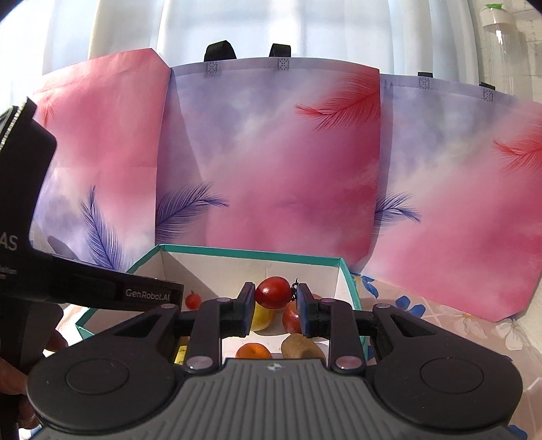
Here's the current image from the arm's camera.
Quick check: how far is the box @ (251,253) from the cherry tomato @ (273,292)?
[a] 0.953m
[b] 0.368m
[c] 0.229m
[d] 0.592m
c
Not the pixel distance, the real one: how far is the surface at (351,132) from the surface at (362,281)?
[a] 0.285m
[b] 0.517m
a
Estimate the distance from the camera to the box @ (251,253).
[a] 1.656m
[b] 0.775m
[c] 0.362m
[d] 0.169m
c
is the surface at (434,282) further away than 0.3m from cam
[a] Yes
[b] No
a
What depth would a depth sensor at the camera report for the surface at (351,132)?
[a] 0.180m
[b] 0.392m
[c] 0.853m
b
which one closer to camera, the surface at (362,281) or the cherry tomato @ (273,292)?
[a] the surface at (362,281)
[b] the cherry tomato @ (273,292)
b
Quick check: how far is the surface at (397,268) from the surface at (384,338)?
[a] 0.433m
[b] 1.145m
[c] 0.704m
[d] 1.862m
a
